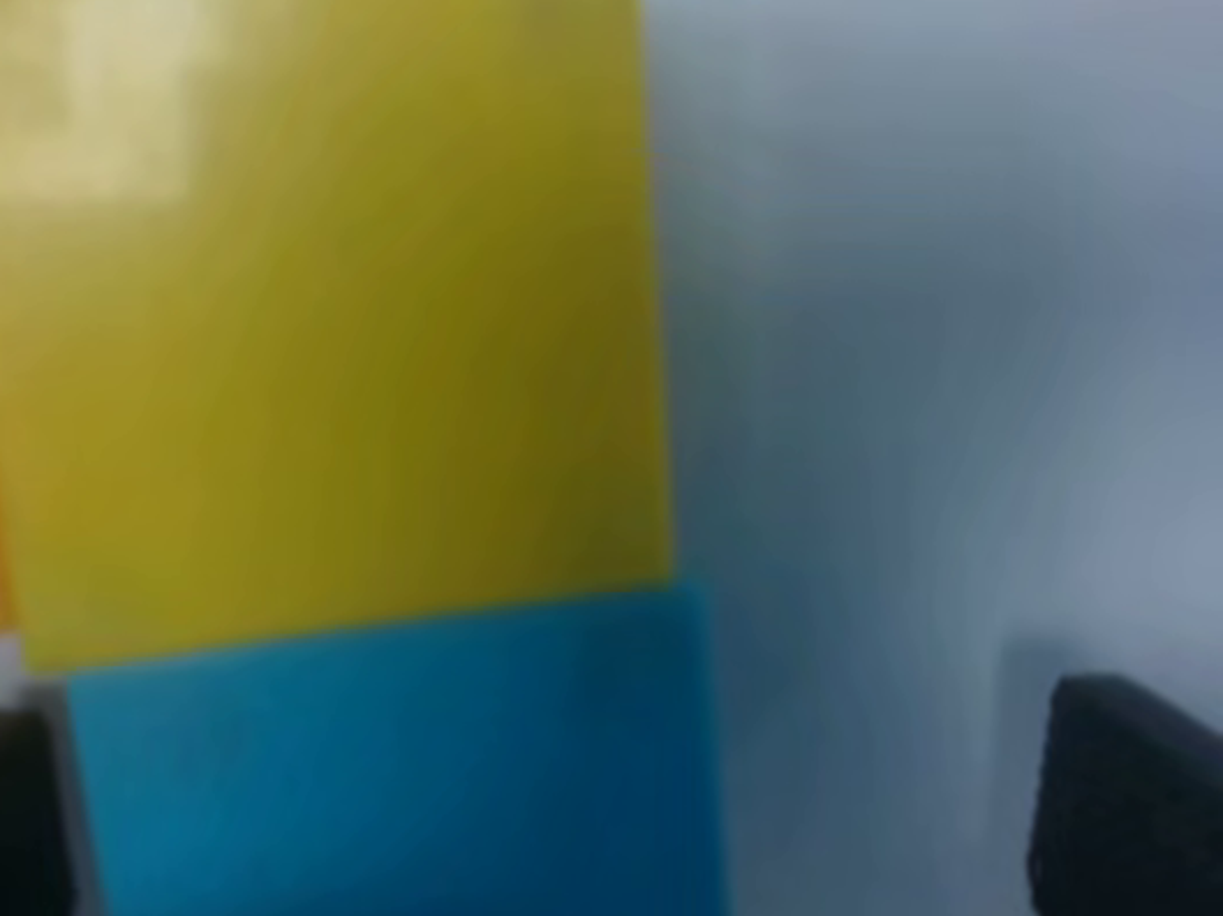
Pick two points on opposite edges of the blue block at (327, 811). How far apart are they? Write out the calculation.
Actual size ≈ 4.3 cm
Edges: (95, 835), (714, 773)
Size in pixels = sqrt((714 - 95)^2 + (835 - 773)^2) = 622 px
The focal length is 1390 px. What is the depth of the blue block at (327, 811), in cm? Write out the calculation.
Depth = focal length * actual size / size in pixels = 1390 * 4.3 / 622 = 9.6 cm
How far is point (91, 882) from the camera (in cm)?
12.9
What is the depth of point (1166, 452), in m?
0.13
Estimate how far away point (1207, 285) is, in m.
0.13
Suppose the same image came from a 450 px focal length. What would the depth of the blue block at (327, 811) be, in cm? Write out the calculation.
Depth = focal length * actual size / size in pixels = 450 * 4.3 / 622 = 3.1 cm
